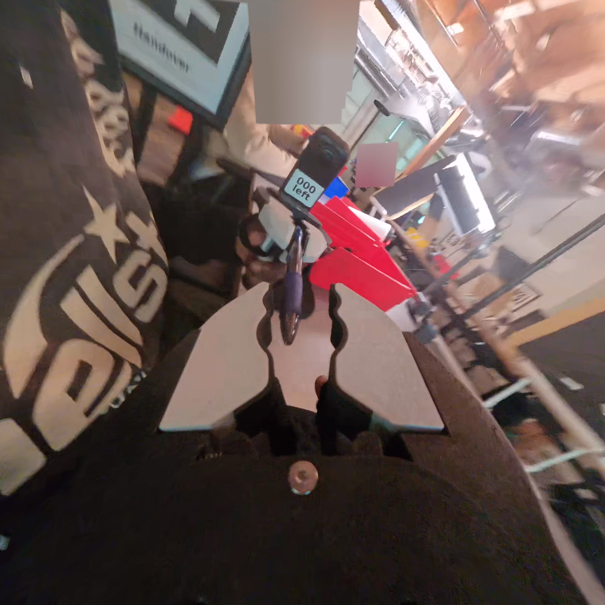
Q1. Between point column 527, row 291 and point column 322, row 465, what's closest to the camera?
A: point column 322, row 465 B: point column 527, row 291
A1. A

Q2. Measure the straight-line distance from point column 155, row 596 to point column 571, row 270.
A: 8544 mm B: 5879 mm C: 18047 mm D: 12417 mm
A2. B

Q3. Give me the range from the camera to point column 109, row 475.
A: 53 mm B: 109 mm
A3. A

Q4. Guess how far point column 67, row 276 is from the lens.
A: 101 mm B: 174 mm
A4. B

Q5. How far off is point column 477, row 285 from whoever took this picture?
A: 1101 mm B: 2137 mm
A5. B

